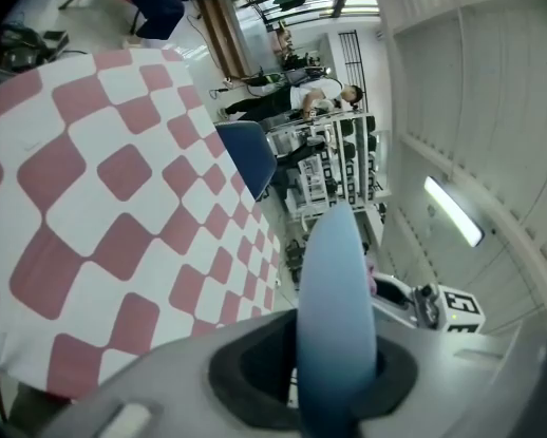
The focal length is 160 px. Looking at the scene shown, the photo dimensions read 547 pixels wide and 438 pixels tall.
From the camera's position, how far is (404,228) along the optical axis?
3182 millimetres

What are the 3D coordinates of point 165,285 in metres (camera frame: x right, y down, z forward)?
(-0.206, 0.118, 0.264)

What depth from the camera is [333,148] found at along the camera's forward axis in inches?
112.11

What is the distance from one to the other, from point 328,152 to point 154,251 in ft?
10.655

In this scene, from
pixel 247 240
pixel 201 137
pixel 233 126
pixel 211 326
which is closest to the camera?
pixel 211 326

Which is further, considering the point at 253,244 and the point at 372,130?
the point at 372,130

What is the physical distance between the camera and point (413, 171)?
2.603m

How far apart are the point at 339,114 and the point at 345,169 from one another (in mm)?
1088

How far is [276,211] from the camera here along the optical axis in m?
3.237

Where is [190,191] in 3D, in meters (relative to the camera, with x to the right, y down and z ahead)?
(-0.191, -0.064, 0.359)

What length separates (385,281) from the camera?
20.9 centimetres

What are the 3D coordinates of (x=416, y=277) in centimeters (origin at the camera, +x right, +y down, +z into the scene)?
(336.9, 135.8, 272.7)

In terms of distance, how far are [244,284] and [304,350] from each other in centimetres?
43.8

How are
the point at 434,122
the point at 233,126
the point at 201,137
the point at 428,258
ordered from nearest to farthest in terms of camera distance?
the point at 201,137 < the point at 233,126 < the point at 434,122 < the point at 428,258

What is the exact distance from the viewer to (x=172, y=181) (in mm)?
318

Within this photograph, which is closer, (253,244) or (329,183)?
(253,244)

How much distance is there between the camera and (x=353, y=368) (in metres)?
0.051

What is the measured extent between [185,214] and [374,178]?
3.839 meters

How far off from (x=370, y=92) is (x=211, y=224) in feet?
16.739

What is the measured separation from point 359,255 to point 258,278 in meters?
0.520

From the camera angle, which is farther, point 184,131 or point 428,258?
point 428,258

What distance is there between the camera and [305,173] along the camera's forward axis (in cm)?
331.3

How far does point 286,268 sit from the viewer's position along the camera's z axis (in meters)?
3.256
